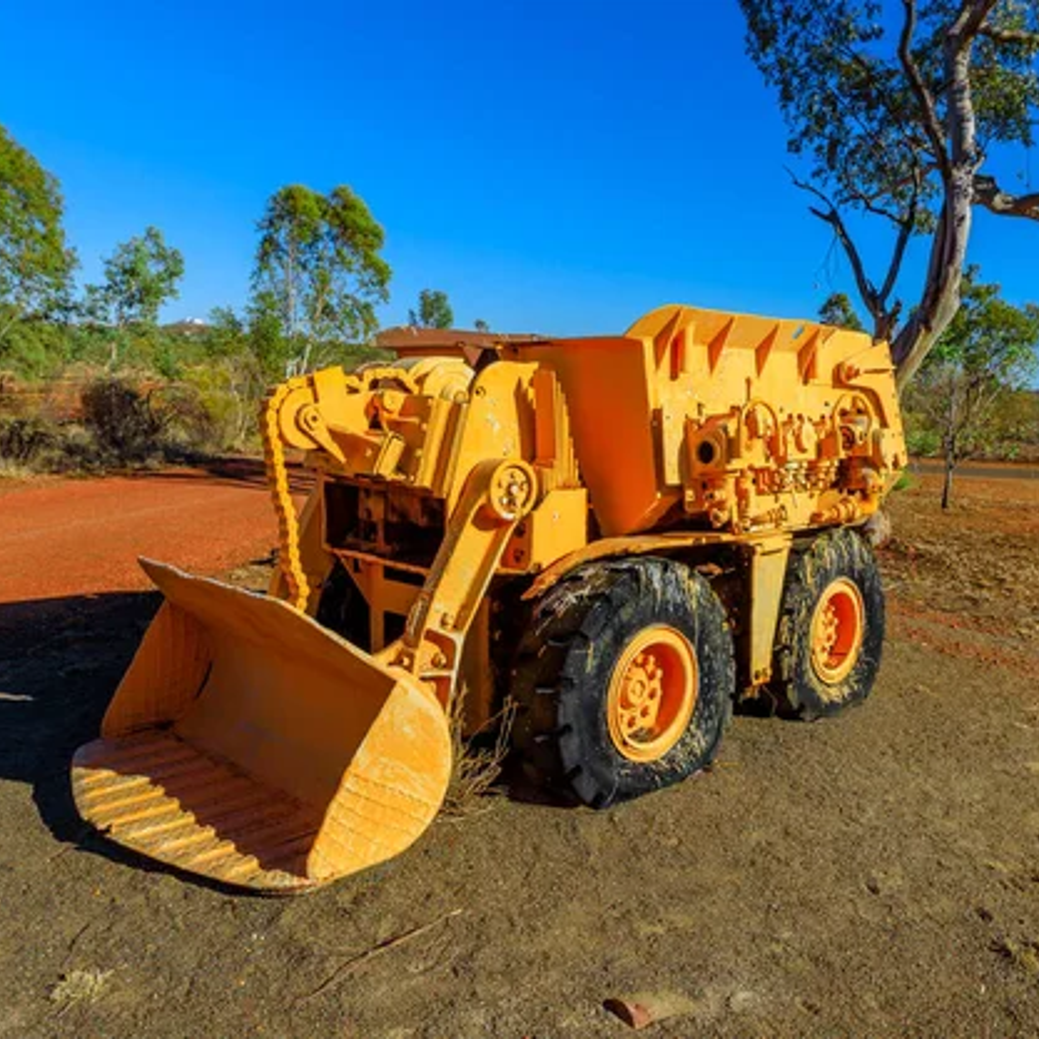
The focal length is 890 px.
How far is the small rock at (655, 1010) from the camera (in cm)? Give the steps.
Edge pixels: (609, 1012), (695, 1003)
Real span ~ 27.6 cm
Span in pixels = sqrt((695 - 609)**2 + (1012 - 1003)**2) = 86 px
Distance from the camera = focal length * real span / span in pixels = 890 * 27.6 / 86 = 285.6 cm
